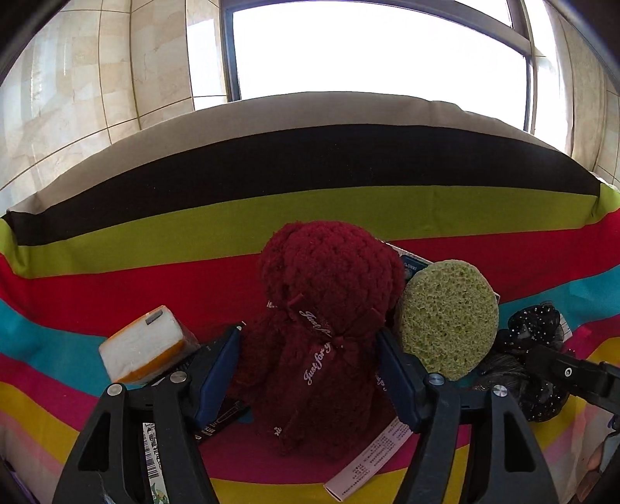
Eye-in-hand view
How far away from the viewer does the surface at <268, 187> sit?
Approximately 144 mm.
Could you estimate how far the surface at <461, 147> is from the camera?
Approximately 129 mm.
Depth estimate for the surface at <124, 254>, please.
Approximately 159 mm.
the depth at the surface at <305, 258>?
Approximately 96 mm.
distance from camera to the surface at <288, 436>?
Approximately 96 mm.
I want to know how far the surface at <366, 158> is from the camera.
Approximately 136 mm.
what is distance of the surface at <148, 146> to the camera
Approximately 124 mm.
